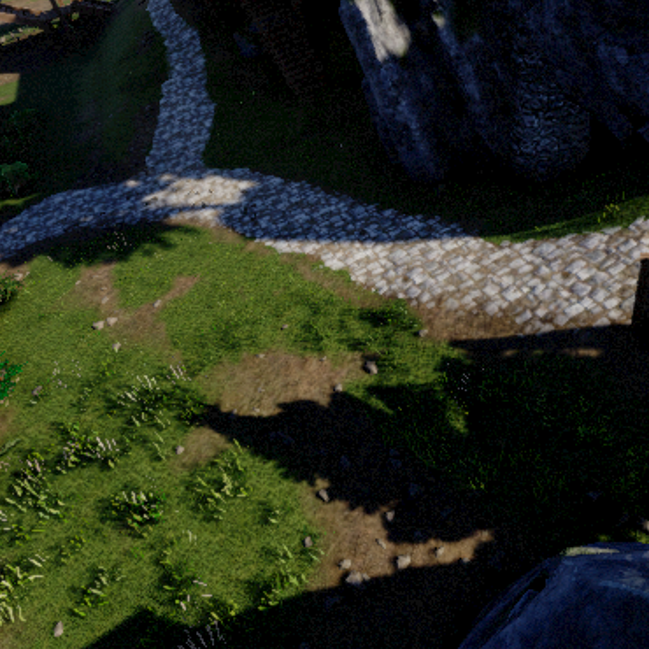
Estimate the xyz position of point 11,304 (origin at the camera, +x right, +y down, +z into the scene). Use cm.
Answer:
(-1060, -77, 1893)

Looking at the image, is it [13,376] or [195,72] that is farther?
[195,72]

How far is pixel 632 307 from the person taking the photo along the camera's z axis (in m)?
11.7

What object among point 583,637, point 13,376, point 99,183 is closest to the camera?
point 583,637

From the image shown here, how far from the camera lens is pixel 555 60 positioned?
1303cm

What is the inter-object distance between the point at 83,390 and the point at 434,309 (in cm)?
959

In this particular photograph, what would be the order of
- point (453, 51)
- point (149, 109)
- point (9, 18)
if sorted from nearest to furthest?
point (453, 51) → point (149, 109) → point (9, 18)

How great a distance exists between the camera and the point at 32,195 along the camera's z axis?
946 inches

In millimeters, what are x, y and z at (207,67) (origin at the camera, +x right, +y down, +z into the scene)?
(-5845, -12852, 26284)

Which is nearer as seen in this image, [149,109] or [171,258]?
[171,258]

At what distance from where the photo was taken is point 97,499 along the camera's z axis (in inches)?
511

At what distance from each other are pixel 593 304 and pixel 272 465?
7.65 meters

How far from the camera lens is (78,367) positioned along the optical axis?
53.0ft

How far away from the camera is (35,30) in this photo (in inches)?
1622

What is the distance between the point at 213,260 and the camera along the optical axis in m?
18.0

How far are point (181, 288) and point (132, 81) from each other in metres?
17.1

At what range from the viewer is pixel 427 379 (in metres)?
13.1

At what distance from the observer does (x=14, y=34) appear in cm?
4188

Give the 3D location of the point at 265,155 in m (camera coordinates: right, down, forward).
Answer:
(-2.37, -6.83, 21.67)

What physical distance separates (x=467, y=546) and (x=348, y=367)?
4738 millimetres

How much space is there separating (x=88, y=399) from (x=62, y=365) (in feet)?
6.05

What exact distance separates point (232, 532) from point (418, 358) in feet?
17.9

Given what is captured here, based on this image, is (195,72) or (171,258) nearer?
(171,258)
